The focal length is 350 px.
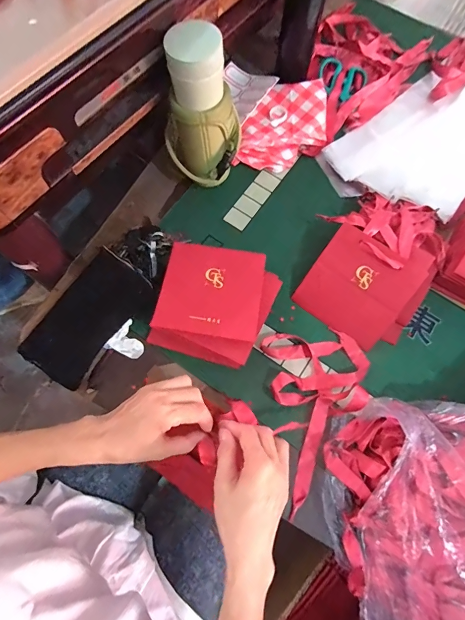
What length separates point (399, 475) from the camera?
0.393 meters

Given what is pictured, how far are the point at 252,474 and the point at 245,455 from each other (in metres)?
0.020

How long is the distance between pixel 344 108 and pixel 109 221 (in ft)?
1.513

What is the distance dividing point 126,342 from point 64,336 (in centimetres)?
8.8

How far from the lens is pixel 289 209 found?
594 millimetres

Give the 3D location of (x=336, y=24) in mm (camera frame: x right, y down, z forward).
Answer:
(204, -560, 691)

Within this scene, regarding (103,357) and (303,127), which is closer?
(103,357)

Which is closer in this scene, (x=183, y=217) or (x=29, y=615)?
(x=29, y=615)

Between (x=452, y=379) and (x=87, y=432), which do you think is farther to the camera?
(x=452, y=379)

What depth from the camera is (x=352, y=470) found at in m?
0.457

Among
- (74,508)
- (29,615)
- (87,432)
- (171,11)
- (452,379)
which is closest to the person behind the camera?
(29,615)

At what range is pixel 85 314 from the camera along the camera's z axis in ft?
1.664

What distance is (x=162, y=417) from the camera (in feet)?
1.183

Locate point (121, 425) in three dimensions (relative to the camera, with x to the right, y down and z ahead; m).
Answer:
(-0.115, 0.119, 0.364)

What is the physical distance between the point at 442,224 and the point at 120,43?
0.533 meters

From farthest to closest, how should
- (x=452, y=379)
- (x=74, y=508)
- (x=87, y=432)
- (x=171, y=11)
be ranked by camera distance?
1. (x=452, y=379)
2. (x=74, y=508)
3. (x=171, y=11)
4. (x=87, y=432)

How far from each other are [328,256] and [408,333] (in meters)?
0.171

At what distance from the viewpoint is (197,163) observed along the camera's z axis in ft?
1.796

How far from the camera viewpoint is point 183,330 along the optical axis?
473mm

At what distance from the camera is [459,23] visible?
111.0 centimetres

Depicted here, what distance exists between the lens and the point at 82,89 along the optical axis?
37.1 centimetres

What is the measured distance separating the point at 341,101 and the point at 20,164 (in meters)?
0.551

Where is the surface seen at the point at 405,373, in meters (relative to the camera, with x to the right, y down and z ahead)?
(0.263, 0.097, 0.534)
